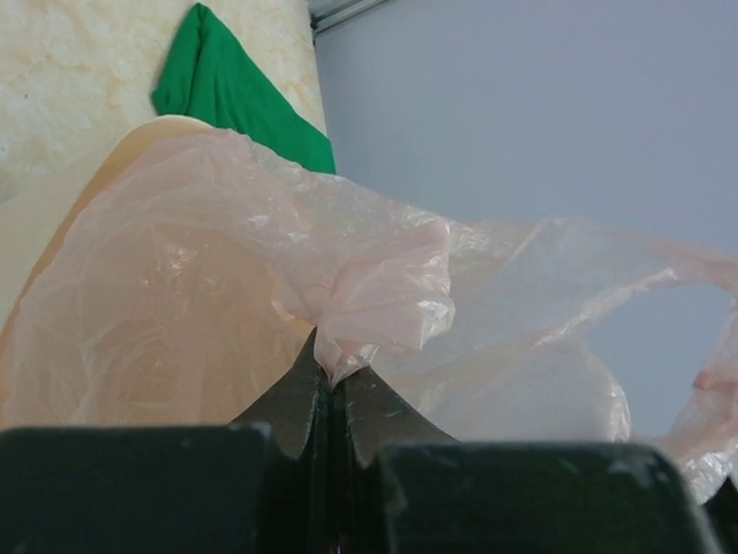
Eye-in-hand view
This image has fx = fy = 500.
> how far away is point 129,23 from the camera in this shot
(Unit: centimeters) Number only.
50.2
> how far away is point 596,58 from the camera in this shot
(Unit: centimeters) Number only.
67.9
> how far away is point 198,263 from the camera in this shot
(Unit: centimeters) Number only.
18.6
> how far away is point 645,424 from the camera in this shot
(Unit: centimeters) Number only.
69.5
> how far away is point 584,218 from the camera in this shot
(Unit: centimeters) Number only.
71.0
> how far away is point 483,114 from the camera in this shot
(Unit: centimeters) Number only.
75.9
